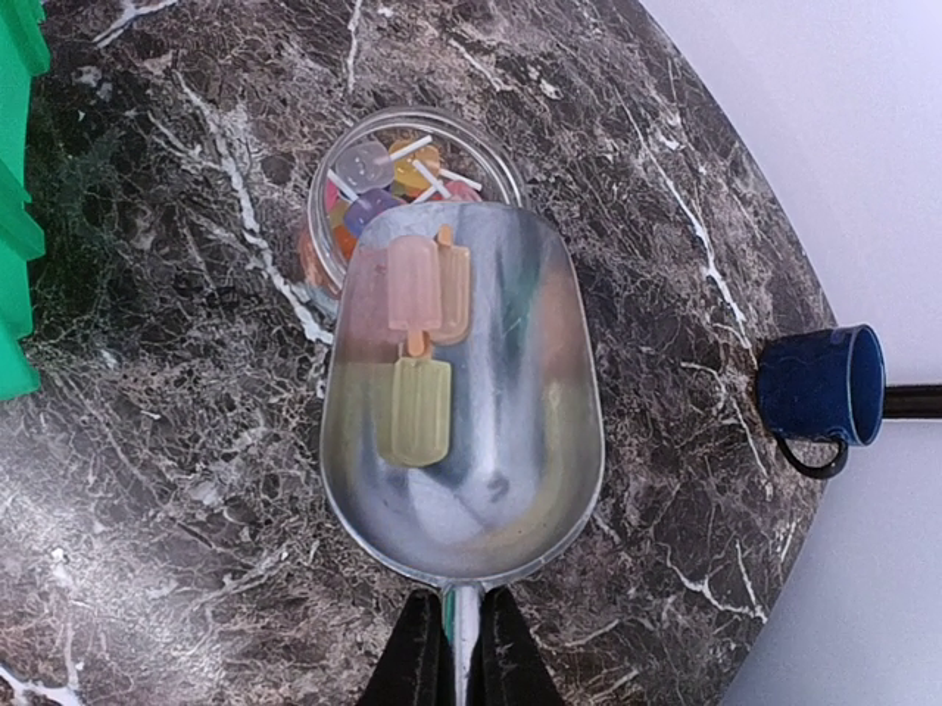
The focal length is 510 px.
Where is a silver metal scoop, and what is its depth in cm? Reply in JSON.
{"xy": [468, 522], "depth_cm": 8.7}
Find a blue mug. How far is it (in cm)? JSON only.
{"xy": [822, 378], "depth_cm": 28.8}
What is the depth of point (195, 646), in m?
0.176
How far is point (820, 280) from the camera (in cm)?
43.5
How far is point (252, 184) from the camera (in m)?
0.203
